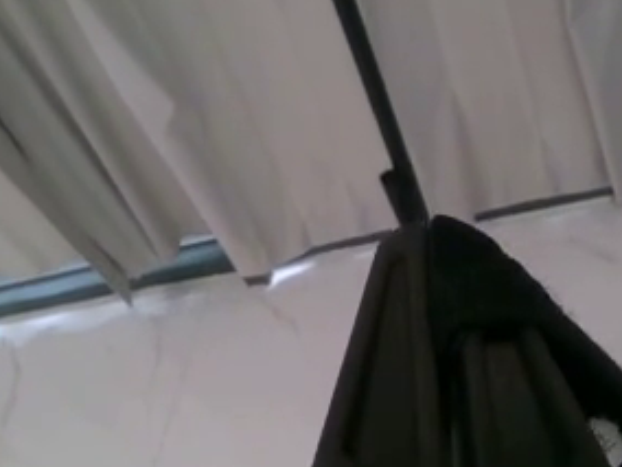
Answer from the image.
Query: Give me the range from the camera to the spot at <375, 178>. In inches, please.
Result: 67.9in
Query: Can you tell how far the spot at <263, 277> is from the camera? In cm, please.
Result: 190.9cm
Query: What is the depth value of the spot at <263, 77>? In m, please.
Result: 1.615m
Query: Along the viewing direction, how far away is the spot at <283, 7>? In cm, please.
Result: 148.8cm
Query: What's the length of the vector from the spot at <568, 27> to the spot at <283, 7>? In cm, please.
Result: 57.8cm
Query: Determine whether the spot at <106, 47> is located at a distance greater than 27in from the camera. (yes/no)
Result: yes
